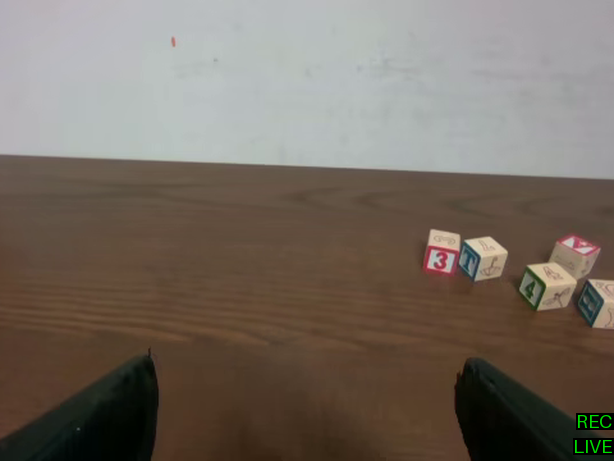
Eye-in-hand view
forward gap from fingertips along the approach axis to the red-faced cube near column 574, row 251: 26.2 centimeters.
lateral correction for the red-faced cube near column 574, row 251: Right.
